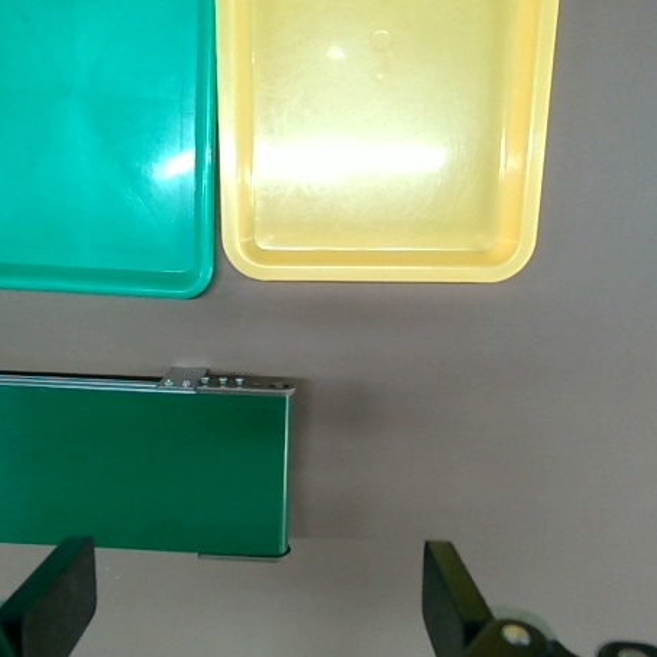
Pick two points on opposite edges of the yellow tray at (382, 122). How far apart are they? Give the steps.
True span ≈ 26.3 cm
Opposite edges: (220, 141), (544, 141)
Span in the image = 544 - 220 = 324 px
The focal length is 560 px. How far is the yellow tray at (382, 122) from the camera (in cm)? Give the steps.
Depth = focal length × true span / span in the image = 560 × 26.3 / 324 = 45.5 cm
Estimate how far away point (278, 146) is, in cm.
48.1
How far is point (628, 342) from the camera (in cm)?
50.9
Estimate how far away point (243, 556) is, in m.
0.501
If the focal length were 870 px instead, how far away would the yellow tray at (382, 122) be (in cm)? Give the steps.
Depth = focal length × true span / span in the image = 870 × 26.3 / 324 = 70.6 cm
